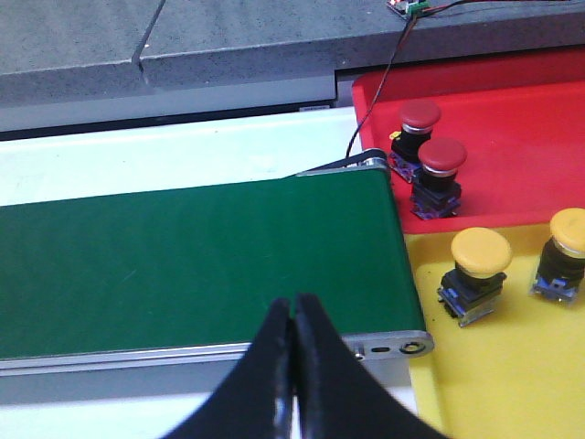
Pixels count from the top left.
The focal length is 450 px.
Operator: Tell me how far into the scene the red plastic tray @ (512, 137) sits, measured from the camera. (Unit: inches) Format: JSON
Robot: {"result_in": 18.7}
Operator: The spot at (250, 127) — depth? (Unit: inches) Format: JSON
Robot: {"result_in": 21.8}
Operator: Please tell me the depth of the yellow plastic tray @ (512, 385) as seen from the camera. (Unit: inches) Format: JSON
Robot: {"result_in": 12.0}
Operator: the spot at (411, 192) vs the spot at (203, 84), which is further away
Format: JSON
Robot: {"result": "spot at (203, 84)"}
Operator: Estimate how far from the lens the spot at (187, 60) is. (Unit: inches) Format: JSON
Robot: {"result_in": 19.9}
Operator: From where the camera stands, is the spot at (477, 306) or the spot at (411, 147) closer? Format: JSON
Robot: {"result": "spot at (477, 306)"}
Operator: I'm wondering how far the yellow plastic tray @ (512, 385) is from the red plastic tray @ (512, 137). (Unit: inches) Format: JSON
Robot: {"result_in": 10.6}
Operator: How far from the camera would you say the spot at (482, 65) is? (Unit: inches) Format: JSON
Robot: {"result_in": 20.2}
